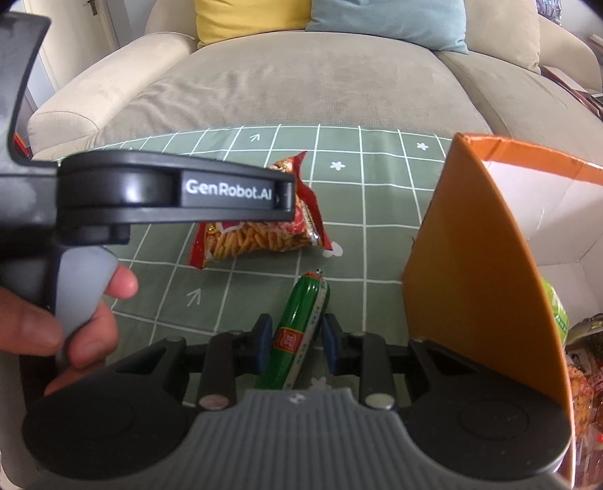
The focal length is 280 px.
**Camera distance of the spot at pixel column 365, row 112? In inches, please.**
Approximately 13.5 inches.

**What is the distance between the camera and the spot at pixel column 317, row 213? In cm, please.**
19.5 centimeters.

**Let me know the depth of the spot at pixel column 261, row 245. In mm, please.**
Looks like 185 millimeters.

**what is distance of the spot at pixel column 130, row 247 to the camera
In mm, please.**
The camera is 225 millimeters from the spot at pixel column 130, row 247.

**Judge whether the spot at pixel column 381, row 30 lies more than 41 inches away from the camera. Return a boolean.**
False

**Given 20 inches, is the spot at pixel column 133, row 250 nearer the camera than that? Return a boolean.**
True

